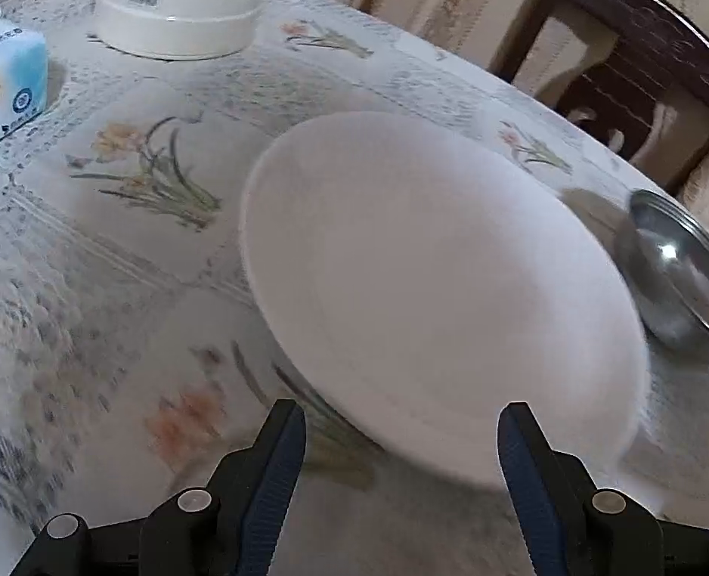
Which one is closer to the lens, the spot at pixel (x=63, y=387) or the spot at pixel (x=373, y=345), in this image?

spot at pixel (x=63, y=387)

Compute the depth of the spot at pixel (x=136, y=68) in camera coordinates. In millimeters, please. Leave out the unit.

238

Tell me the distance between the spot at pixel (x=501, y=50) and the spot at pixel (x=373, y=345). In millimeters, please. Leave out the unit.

640

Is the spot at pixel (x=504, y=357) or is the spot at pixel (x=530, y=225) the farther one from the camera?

spot at pixel (x=530, y=225)

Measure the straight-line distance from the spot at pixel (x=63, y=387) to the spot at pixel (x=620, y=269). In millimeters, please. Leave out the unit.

298

